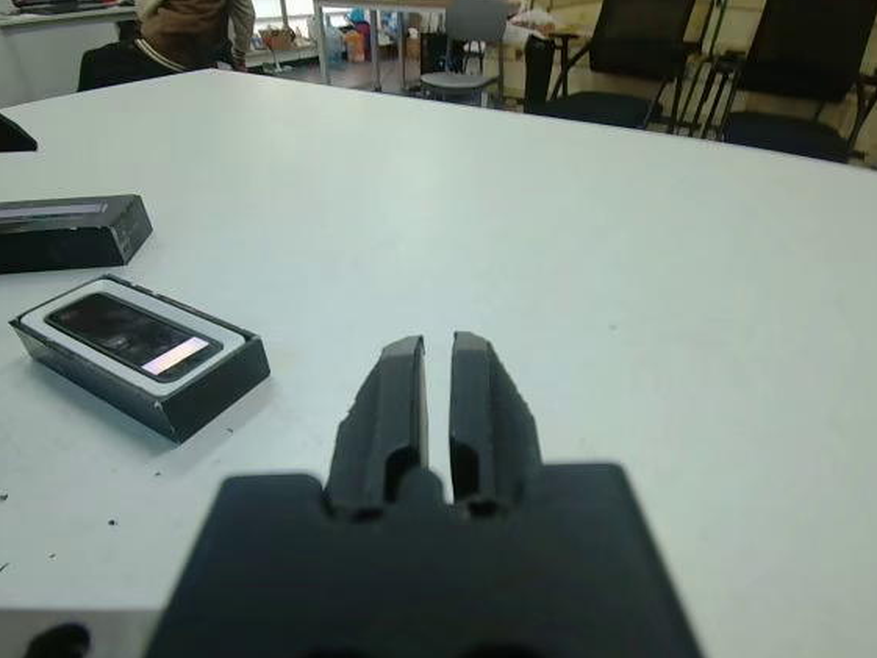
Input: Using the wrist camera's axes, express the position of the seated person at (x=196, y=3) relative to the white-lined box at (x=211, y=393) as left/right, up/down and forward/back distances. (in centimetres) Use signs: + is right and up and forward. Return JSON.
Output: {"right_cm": -88.3, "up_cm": 147.0, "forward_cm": 166.3}
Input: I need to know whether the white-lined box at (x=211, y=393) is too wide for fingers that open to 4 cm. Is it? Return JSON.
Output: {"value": true}
